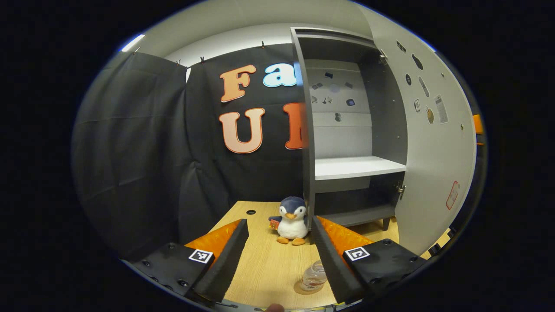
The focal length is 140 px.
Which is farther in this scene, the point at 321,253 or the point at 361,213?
the point at 361,213

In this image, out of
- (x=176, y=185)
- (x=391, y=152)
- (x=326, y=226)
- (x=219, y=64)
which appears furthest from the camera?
(x=219, y=64)

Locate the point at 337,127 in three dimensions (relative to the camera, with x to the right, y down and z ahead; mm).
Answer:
(295, -165, 608)

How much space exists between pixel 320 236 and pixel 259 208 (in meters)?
0.752

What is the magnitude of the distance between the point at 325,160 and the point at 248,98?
65.7cm

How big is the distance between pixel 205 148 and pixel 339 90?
953 mm

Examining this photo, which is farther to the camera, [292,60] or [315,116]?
[292,60]

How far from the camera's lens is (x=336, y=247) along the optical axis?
80mm

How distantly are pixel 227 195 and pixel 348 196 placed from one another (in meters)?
0.852

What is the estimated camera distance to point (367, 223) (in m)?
0.475

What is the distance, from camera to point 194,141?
2.840 feet

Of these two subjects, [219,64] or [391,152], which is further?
[219,64]

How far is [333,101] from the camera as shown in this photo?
59.5 centimetres

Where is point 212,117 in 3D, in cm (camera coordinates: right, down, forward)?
(-46.0, -33.1, 88.2)

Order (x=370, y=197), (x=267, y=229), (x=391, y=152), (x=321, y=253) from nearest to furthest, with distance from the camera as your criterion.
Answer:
(x=321, y=253), (x=391, y=152), (x=370, y=197), (x=267, y=229)

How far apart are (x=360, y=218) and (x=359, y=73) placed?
0.803 m

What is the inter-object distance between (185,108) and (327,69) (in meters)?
1.013

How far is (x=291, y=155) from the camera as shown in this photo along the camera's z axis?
837 mm

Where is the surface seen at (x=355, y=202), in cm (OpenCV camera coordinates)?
(33.1, 21.3, 48.5)

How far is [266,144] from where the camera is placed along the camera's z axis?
33.55 inches

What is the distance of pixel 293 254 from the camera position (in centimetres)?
39.7

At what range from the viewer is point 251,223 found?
62.5 cm

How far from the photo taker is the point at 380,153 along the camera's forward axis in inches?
20.45
